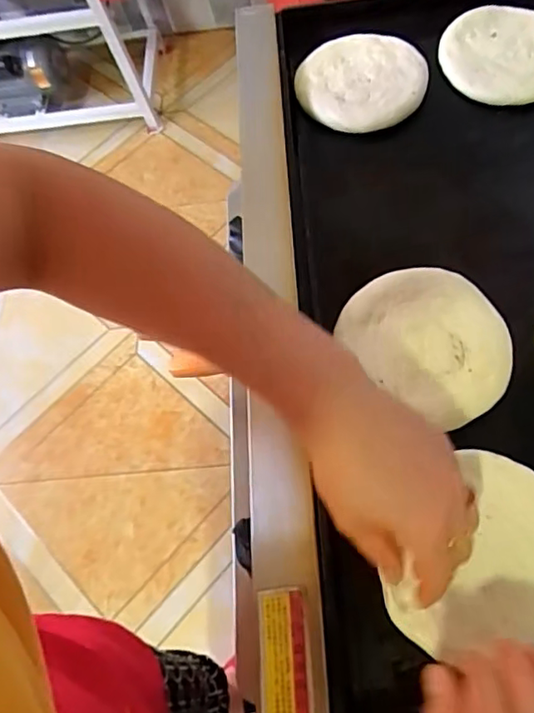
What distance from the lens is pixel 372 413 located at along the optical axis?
12.05 inches

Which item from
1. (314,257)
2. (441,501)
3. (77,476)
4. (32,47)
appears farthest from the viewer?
(32,47)

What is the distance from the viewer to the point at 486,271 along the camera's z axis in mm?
468

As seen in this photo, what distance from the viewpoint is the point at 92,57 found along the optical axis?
187.1 centimetres

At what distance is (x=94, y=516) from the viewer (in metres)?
1.32

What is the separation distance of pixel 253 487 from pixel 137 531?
81.5 cm

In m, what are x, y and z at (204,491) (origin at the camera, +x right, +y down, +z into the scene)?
(-0.134, 0.298, 1.313)

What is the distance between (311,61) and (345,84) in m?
0.05

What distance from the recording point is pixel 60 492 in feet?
4.48

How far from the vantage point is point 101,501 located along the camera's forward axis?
1339 mm

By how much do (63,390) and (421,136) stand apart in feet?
3.84

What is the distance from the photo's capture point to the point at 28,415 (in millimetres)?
1473

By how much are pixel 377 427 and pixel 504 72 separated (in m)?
0.42

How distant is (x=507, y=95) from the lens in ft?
1.71

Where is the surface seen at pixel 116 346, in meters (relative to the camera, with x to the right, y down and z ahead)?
(-0.366, -0.027, 1.470)

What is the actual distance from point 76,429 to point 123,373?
16.8 cm

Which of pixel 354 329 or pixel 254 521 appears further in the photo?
pixel 254 521

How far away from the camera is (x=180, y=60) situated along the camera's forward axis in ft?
6.40

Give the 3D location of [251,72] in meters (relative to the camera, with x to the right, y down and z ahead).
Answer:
(-0.017, -0.340, 0.682)

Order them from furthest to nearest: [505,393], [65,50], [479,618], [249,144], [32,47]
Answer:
[65,50], [32,47], [249,144], [505,393], [479,618]

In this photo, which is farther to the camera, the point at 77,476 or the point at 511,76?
the point at 77,476

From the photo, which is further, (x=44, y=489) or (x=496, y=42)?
(x=44, y=489)

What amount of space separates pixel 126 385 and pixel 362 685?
3.801 feet
